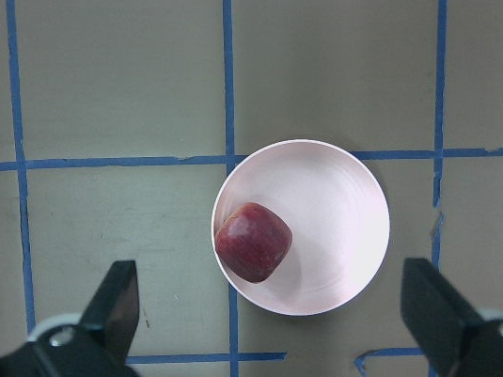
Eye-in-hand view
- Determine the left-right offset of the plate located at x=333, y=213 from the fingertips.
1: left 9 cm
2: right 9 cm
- 2
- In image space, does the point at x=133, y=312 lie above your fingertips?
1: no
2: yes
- 1
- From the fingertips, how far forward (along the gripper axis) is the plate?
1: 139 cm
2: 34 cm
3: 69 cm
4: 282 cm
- 2
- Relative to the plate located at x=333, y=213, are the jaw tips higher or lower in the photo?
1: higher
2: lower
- 2
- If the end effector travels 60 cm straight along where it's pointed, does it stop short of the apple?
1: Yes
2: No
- 2
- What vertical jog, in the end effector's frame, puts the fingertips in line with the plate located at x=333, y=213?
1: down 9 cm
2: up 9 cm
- 1
